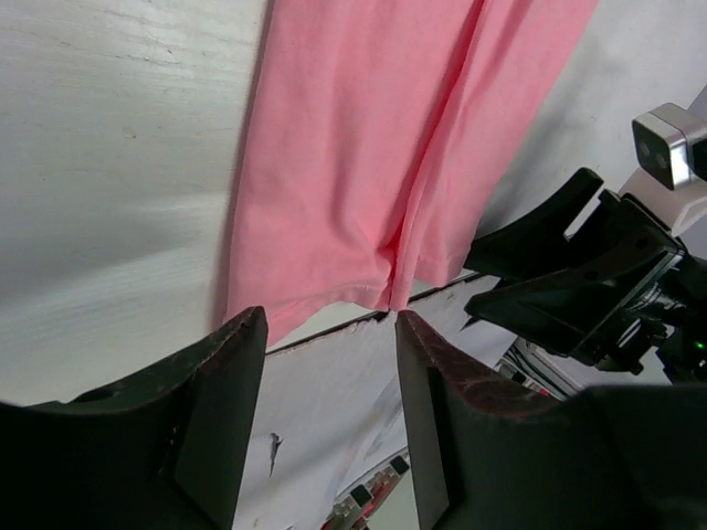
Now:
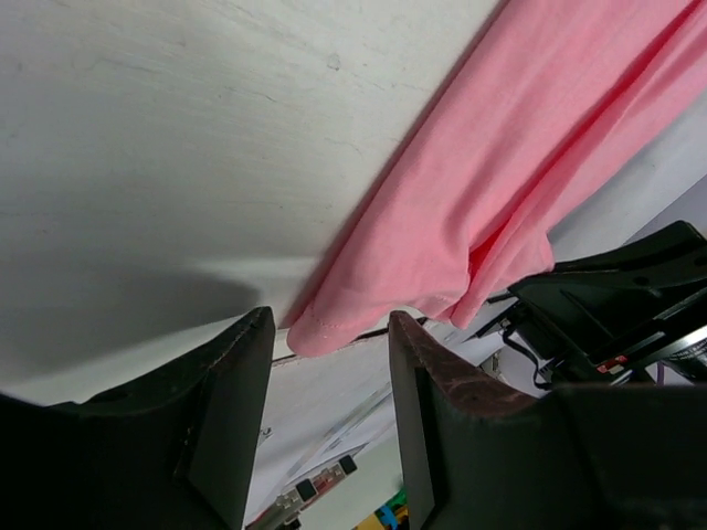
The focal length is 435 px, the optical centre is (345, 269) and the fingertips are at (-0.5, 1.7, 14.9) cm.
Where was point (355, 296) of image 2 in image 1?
[254, 300]
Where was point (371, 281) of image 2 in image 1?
[260, 285]
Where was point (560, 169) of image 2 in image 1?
[433, 152]
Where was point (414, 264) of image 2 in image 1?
[308, 263]
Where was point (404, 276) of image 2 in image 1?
[299, 275]
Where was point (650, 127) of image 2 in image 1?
[531, 93]
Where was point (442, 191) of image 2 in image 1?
[300, 198]
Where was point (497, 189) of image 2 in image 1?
[366, 182]
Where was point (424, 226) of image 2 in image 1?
[303, 229]
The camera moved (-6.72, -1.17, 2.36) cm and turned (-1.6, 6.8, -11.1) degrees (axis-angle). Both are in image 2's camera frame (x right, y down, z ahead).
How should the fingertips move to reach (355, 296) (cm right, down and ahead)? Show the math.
Match in image 1: (254, 300)
Lens distortion: small
With the camera's turn undone = (254, 300) rotated by (1.6, -6.8, 11.1) degrees = (196, 265)
Shift in x = 196 - 355 = -159 px
Pixels from centre = 196 - 345 = -149 px
Depth = (focal length · move right - pixels from centre · move ahead) / shift = (435 · (-6.72) - (-149) · 2.36) / (-159) = (-2923.2 - (-351.64)) / (-159) = -2571.56 / (-159) = 16.2 cm
Right of the camera = (x - centre x) · depth / focal length = (355 - 345) · 16.2 / 435 = 0.4 cm
Down from the camera = (y - centre y) · depth / focal length = (296 - 269) · 16.2 / 435 = 1.0 cm
Offset = (right, down, depth) - fingertips = (0.4, 1.0, 16.2) - (-0.5, 1.7, 14.9) = (0.9, -0.7, 1.3) cm
Between the fingers? maybe
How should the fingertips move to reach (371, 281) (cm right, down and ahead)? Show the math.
Match in image 1: (260, 285)
Lens distortion: small
With the camera's turn undone = (260, 285) rotated by (1.6, -6.8, 11.1) degrees = (205, 251)
Shift in x = 205 - 371 = -166 px
Pixels from centre = 205 - 345 = -140 px
Depth = (focal length · move right - pixels from centre · move ahead) / shift = (435 · (-6.72) - (-140) · 2.36) / (-166) = (-2923.2 - (-330.4)) / (-166) = -2592.8 / (-166) = 15.6 cm
Right of the camera = (x - centre x) · depth / focal length = (371 - 345) · 15.6 / 435 = 0.9 cm
Down from the camera = (y - centre y) · depth / focal length = (281 - 269) · 15.6 / 435 = 0.4 cm
Offset = (right, down, depth) - fingertips = (0.9, 0.4, 15.6) - (-0.5, 1.7, 14.9) = (1.4, -1.3, 0.7) cm
Between the fingers? maybe
